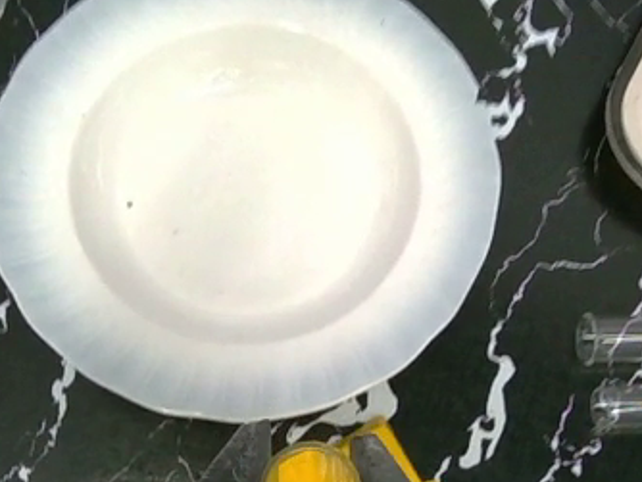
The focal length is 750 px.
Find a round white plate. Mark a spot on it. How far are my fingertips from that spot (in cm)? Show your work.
Where the fingertips would meet: at (317, 451), depth ≈ 14.9 cm
Round white plate: at (241, 164), depth ≈ 33.3 cm
Forward = object depth − fingertip depth = 33.3 − 14.9 = 18.4 cm
Right of the fingertips ≈ -3.7 cm
Down from the fingertips ≈ -10.4 cm
Total distance = √(forward² + right² + down²) = √(18.4² + (-3.7)² + (-10.4)²) = 21.5 cm
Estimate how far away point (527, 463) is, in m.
0.317
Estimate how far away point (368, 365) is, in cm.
28.3
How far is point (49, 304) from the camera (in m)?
0.286
